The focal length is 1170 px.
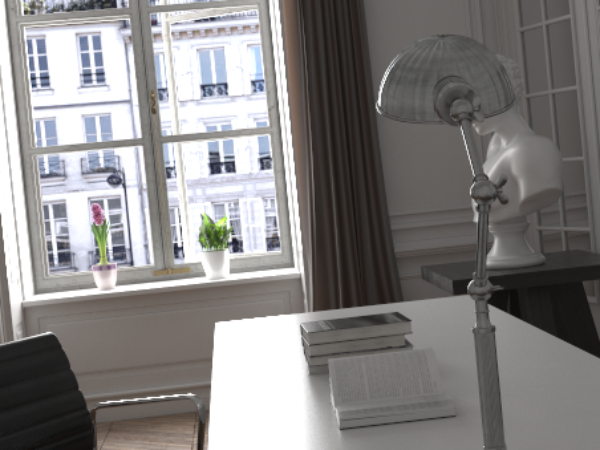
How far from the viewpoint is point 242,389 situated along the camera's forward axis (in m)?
2.77

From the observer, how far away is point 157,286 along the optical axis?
640 cm

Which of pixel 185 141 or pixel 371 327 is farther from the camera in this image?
pixel 185 141

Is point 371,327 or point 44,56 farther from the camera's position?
point 44,56

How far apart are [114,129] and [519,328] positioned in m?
6.64

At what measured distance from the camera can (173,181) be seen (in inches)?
376

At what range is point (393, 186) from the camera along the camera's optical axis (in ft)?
20.0

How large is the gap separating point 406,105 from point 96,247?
7.90 meters

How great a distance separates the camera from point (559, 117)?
5566mm

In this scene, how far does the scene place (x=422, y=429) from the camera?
2179 millimetres

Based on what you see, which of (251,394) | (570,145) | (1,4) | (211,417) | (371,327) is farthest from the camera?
(1,4)

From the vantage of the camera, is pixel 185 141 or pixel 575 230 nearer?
pixel 575 230

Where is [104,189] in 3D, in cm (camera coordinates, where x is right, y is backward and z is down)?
(-156, -948, -29)

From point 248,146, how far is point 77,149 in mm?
3047

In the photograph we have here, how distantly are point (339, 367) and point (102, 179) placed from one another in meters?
7.24

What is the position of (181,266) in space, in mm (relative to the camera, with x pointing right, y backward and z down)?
(-667, -6686, 230)

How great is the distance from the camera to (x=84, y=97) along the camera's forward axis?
943 centimetres

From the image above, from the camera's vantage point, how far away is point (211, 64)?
9510 mm

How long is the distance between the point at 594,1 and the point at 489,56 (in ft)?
11.7

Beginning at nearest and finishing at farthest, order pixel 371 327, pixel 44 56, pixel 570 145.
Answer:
pixel 371 327, pixel 570 145, pixel 44 56

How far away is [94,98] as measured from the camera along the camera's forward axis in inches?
372

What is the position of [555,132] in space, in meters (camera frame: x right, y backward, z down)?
(1.24, -5.60, -0.45)

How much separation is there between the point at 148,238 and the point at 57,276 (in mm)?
2892
